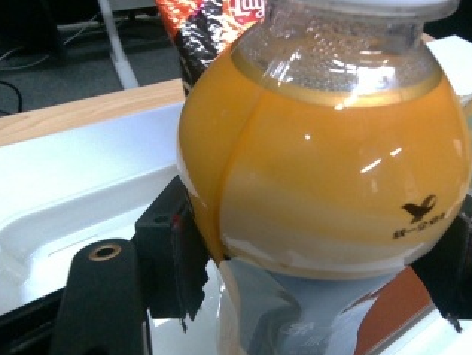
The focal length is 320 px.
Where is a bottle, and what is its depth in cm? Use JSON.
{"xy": [323, 143], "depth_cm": 5.7}
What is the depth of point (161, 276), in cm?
7.5
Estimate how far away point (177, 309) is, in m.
0.08
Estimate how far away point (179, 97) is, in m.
0.43
